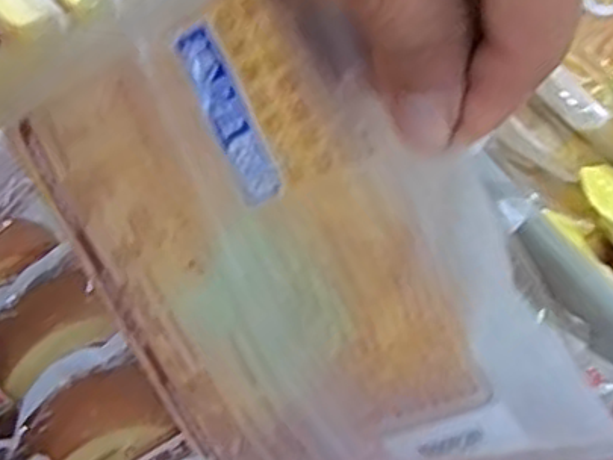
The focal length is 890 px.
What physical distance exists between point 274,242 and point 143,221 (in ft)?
0.127

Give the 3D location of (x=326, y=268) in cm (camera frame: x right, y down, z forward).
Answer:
(0.5, 1.0, 21.6)

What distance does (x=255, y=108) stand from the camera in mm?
210

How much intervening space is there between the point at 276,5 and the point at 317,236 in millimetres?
54

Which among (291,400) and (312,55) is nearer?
(312,55)

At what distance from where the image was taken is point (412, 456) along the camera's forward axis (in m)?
0.228

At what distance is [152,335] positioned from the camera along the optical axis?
0.249 metres

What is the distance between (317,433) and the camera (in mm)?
234

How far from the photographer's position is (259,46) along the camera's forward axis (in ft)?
0.673

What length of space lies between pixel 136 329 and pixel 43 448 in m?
0.124

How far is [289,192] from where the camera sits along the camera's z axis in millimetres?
213

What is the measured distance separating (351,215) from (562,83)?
22.6 cm

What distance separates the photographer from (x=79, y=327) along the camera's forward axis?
0.362m

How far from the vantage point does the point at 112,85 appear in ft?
0.734

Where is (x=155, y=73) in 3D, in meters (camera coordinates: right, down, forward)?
(-0.037, -0.038, 0.218)

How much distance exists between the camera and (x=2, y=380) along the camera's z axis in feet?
1.186

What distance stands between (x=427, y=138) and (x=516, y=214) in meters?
0.184

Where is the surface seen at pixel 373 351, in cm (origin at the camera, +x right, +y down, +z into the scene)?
(1.6, 3.0, 21.6)

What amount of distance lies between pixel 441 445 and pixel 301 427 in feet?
0.122
